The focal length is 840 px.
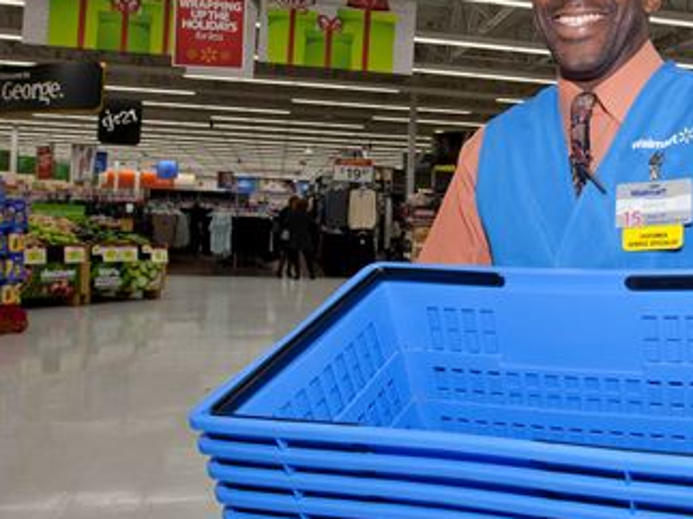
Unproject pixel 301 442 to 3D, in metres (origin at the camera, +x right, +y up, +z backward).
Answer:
(-0.04, -0.16, -0.72)

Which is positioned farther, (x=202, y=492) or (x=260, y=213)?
(x=260, y=213)

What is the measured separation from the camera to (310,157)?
139ft

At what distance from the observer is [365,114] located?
2594 centimetres

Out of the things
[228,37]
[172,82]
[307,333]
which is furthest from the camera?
[172,82]

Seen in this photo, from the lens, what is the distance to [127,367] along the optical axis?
7248mm

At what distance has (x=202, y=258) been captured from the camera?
26051 millimetres

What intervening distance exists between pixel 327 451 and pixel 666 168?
1.94 feet

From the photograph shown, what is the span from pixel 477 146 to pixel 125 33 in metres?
9.86

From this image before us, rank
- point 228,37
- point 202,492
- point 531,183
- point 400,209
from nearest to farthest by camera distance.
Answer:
1. point 531,183
2. point 202,492
3. point 228,37
4. point 400,209

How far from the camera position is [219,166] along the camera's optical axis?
4874cm

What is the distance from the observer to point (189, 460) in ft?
14.9

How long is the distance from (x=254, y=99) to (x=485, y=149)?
916 inches

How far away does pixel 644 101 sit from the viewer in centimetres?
107

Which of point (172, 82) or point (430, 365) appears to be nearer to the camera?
point (430, 365)

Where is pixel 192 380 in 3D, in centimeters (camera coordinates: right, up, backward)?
(-118, -94, -673)

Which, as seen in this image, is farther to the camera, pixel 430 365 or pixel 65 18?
pixel 65 18

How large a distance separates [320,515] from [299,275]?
1880 cm

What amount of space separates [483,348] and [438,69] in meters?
16.9

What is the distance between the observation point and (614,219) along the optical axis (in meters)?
1.05

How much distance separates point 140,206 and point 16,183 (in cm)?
273

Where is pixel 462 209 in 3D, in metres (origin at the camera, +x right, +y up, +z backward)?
(0.18, 0.08, -1.29)

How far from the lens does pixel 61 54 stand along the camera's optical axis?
2192 centimetres
